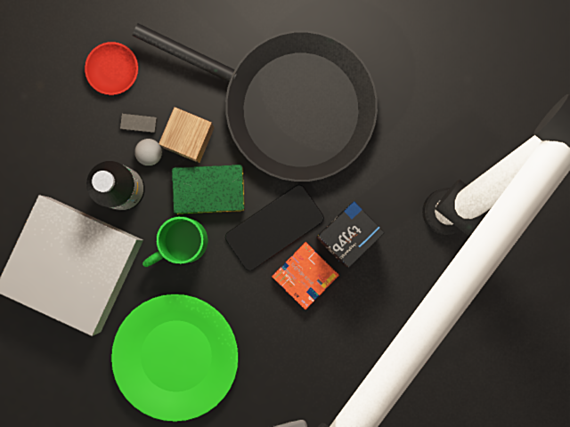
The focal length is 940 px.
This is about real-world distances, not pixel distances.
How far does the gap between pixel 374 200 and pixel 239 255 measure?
0.774ft

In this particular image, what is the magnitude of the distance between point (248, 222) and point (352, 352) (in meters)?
0.268

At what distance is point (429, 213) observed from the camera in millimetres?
1488

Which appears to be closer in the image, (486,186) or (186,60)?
(486,186)

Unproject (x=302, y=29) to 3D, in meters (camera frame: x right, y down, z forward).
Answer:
(0.028, -0.300, 1.535)

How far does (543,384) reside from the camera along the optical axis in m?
1.513

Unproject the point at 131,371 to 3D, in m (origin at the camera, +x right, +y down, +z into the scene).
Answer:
(-0.245, 0.252, 1.502)

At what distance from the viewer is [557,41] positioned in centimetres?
153.4

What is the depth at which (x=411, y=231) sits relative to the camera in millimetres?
1522

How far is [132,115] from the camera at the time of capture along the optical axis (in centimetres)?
151.6

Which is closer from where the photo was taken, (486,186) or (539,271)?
(486,186)

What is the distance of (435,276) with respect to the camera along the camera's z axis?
152.0 cm

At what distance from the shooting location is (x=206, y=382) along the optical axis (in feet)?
4.941

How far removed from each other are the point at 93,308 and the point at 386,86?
0.584m

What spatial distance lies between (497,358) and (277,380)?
0.355 meters

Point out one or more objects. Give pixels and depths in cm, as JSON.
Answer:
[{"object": "bottle", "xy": [115, 186], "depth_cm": 137.2}]

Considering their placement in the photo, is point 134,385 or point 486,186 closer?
point 486,186

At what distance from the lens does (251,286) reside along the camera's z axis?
1.519 metres
